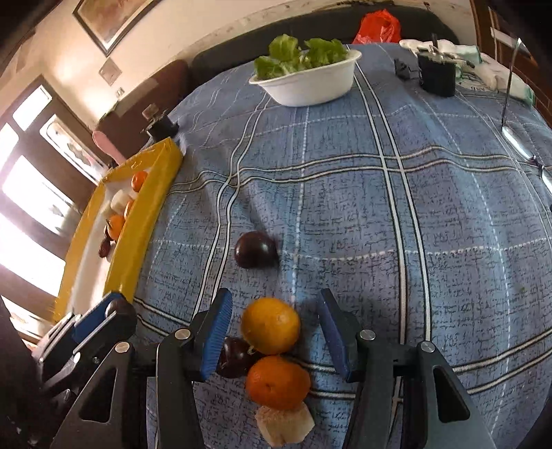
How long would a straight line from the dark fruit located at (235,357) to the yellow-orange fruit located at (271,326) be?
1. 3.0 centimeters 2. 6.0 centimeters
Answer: 1
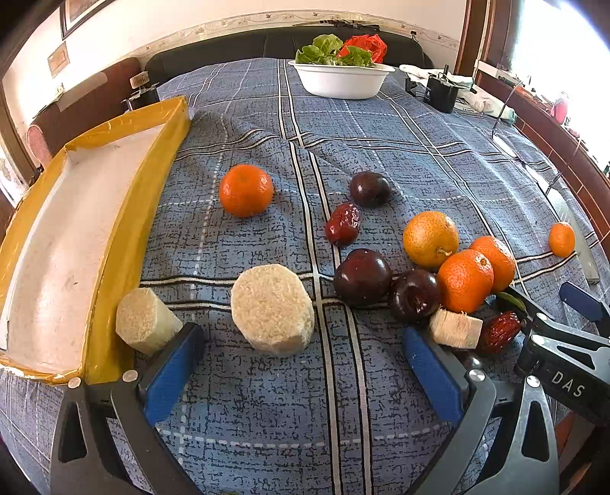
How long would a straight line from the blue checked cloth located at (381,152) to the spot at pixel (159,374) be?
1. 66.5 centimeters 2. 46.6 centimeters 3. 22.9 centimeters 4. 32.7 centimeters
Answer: 3
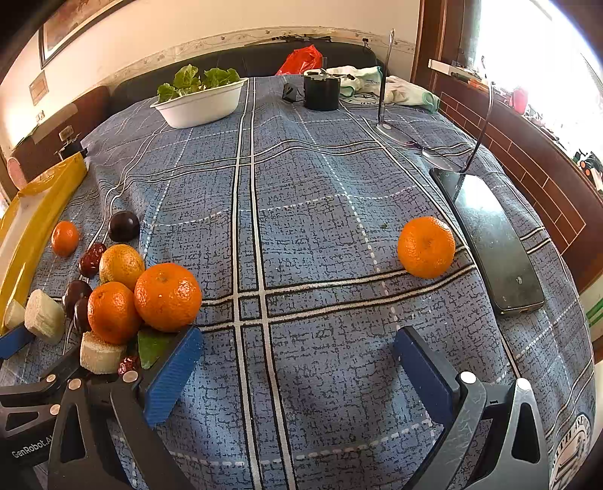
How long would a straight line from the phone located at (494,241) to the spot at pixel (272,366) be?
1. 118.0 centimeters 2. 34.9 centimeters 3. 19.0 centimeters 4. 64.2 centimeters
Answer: 3
